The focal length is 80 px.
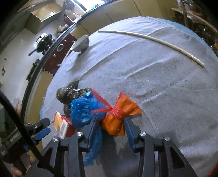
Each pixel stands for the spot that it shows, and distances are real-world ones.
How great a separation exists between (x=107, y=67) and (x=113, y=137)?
176 millimetres

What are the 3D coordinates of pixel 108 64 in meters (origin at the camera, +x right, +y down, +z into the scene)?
(-0.005, -0.087, 0.223)

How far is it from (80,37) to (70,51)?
377mm

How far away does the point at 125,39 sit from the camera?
0.23 m

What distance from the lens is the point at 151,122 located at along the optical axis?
117 millimetres

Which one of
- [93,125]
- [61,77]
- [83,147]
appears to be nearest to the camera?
[83,147]

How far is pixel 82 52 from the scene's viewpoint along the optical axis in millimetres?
376

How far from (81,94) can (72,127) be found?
0.08m

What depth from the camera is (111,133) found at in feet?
0.42

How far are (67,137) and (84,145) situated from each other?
4.71 inches

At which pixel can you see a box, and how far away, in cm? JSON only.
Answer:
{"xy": [62, 125], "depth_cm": 15.9}

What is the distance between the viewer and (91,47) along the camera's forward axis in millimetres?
338

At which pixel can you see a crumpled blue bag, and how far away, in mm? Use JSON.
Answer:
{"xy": [83, 110], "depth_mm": 126}

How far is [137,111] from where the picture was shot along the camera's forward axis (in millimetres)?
126

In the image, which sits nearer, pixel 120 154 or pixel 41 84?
pixel 120 154

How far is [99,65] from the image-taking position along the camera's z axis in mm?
244

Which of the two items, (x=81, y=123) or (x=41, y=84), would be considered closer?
(x=81, y=123)

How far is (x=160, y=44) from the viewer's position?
0.16 metres

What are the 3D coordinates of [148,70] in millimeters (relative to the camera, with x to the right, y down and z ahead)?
(77, -52, 153)
